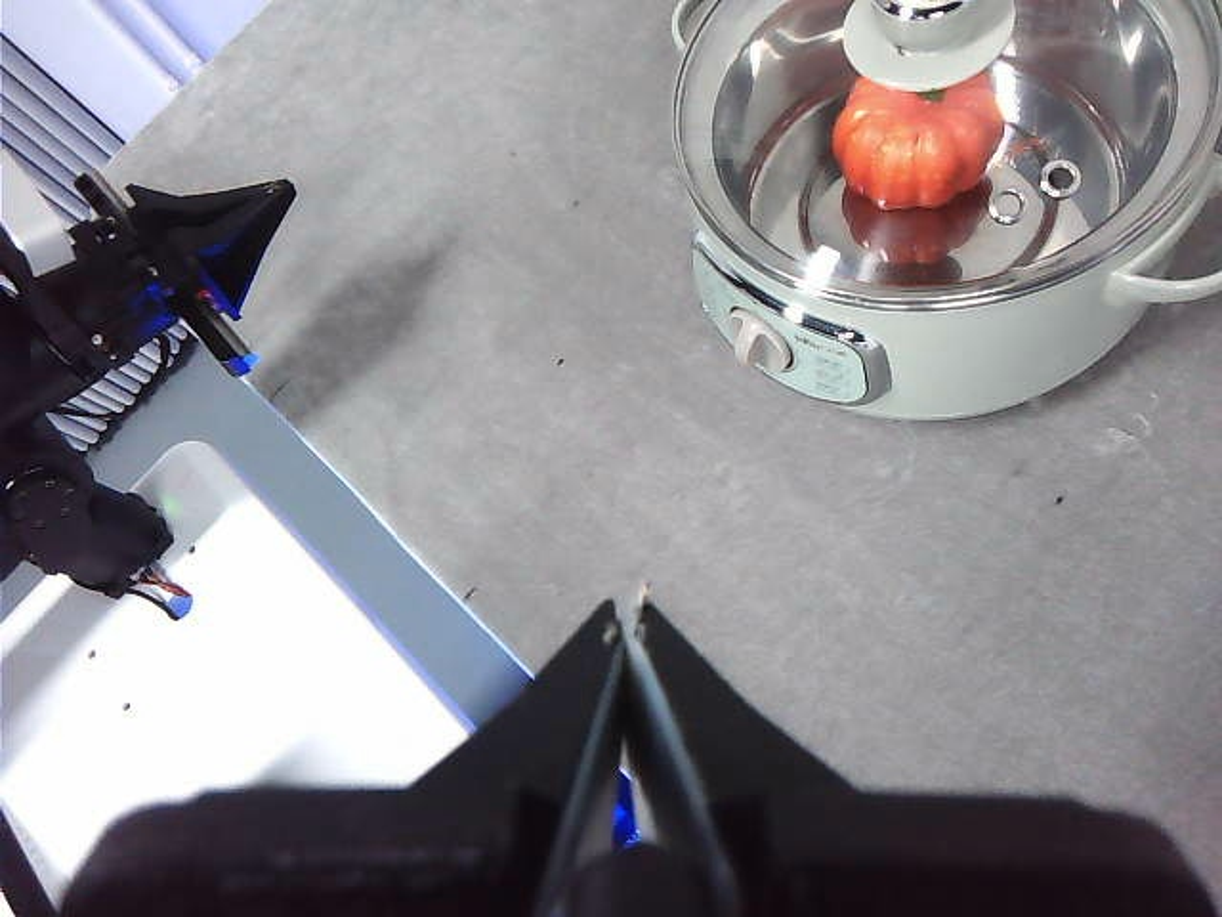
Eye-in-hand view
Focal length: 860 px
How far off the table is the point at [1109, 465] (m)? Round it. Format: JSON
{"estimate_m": 0.00}
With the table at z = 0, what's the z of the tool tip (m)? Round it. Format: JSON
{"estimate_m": 0.34}
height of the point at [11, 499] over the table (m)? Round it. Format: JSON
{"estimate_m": 0.15}
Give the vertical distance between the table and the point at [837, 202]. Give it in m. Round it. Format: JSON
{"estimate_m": 0.03}
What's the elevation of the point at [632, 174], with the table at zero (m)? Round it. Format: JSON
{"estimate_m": 0.00}
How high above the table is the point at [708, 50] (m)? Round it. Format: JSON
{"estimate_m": 0.12}
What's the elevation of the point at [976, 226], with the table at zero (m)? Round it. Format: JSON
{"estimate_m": 0.04}
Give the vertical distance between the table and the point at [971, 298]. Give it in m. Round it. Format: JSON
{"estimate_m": 0.13}
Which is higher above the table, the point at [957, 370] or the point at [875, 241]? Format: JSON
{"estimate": "point at [957, 370]"}
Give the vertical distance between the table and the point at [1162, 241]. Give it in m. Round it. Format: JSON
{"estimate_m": 0.12}
